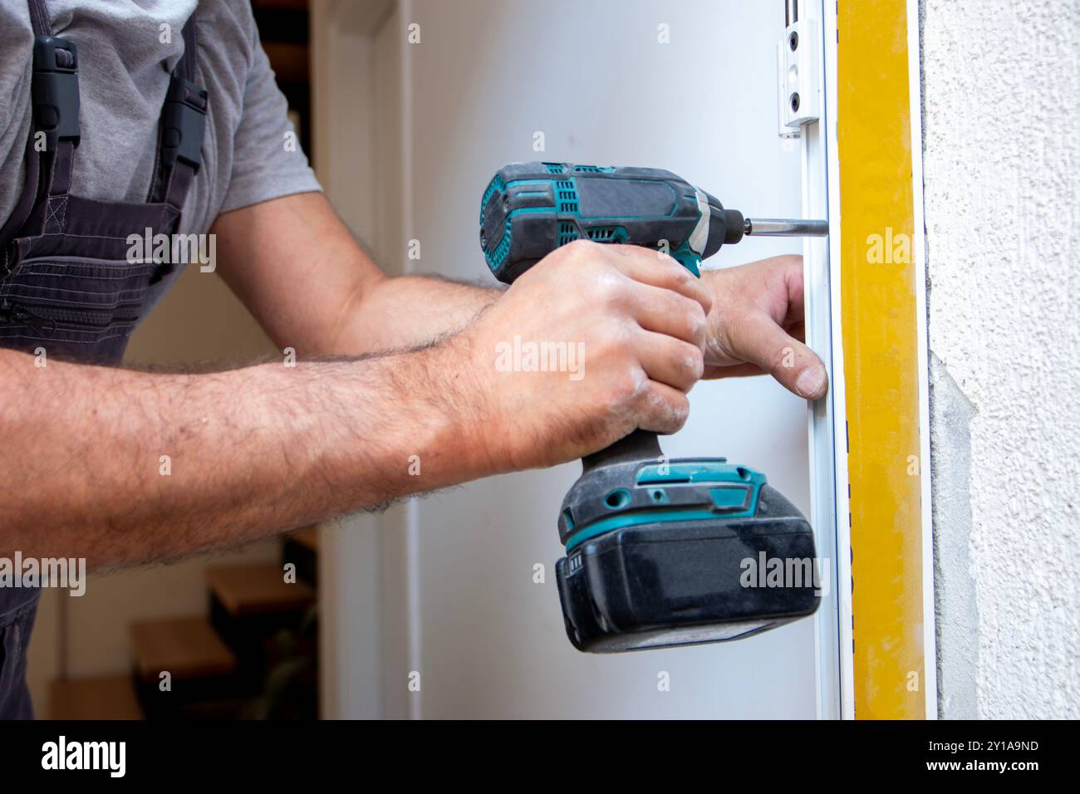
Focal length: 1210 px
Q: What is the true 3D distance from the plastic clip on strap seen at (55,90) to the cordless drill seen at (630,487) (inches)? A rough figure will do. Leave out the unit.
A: 16
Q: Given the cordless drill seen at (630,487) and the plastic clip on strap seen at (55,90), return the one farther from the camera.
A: plastic clip on strap
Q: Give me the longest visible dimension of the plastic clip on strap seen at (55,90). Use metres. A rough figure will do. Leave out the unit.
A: 0.07
